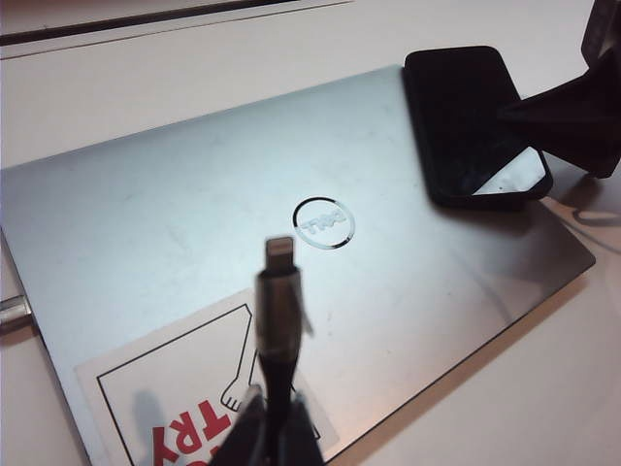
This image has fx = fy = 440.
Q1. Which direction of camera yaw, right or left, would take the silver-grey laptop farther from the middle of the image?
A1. Right.

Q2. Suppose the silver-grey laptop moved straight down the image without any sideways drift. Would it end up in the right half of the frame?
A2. No.

